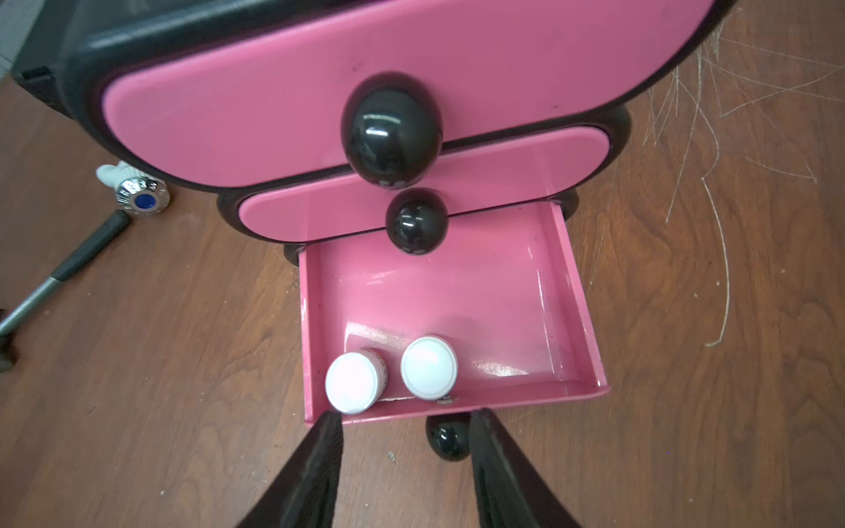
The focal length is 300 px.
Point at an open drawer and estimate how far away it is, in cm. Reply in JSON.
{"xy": [457, 292], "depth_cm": 20.6}
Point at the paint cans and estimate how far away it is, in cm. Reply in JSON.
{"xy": [351, 382], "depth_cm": 17.2}
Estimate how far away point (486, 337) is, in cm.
19.8
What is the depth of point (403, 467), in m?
0.194
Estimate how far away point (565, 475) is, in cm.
17.9
